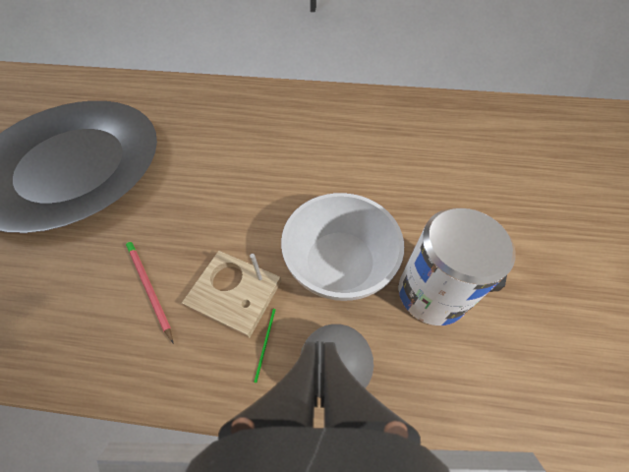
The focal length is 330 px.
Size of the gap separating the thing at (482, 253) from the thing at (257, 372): 13 cm
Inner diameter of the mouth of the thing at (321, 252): 12 cm
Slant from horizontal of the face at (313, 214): 69°
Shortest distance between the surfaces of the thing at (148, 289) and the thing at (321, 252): 14 cm
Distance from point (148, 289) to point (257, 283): 12 cm
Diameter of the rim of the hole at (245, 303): 1 cm
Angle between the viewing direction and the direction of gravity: 33°
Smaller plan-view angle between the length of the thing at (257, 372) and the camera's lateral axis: 80°
